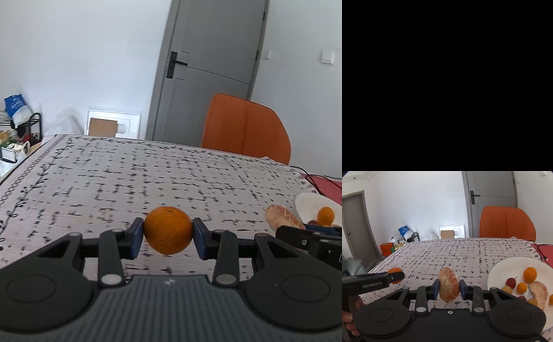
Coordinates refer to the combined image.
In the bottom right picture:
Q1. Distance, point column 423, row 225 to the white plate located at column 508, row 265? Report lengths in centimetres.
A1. 181 centimetres

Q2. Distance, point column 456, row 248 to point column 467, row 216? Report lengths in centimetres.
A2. 133 centimetres

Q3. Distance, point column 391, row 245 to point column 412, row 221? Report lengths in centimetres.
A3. 76 centimetres

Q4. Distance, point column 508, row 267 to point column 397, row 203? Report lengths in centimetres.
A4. 220 centimetres

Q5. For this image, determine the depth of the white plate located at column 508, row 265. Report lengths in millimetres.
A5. 214 millimetres

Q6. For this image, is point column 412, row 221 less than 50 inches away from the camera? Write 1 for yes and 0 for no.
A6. 0

